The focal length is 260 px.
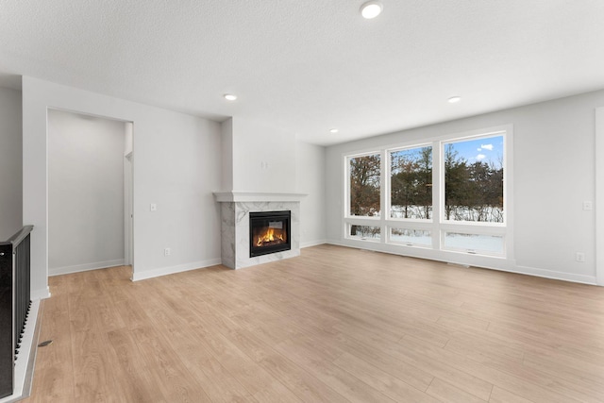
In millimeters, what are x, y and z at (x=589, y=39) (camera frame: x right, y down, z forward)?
(2630, -1486, 2344)

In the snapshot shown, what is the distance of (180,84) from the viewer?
3.27 metres

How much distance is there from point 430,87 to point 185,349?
3.95 meters

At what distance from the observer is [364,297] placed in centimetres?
309

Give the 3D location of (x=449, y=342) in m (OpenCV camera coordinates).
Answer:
(1.22, 1.16, 2.11)

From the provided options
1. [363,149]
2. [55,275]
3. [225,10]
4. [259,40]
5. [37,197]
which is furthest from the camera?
[363,149]

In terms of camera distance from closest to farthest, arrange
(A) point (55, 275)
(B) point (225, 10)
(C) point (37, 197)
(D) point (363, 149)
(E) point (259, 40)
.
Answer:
(B) point (225, 10) < (E) point (259, 40) < (C) point (37, 197) < (A) point (55, 275) < (D) point (363, 149)

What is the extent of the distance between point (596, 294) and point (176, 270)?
5796 mm

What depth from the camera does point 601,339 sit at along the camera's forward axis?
7.00ft

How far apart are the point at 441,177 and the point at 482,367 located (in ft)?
12.6

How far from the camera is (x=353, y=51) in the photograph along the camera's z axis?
8.30 feet

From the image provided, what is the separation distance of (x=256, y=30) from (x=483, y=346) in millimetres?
3227

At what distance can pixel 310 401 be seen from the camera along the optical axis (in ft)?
4.91

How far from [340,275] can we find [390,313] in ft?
4.69

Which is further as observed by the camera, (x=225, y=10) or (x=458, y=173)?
(x=458, y=173)

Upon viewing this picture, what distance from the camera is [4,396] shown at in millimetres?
1521

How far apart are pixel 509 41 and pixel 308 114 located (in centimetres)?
277

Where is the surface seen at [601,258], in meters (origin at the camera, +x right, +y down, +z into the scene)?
(4.02, 0.76, 3.44)

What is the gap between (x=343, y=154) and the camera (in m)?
6.63

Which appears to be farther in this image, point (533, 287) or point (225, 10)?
point (533, 287)

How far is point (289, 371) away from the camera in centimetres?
177

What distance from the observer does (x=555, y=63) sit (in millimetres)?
2773

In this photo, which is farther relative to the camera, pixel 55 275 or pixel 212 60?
pixel 55 275
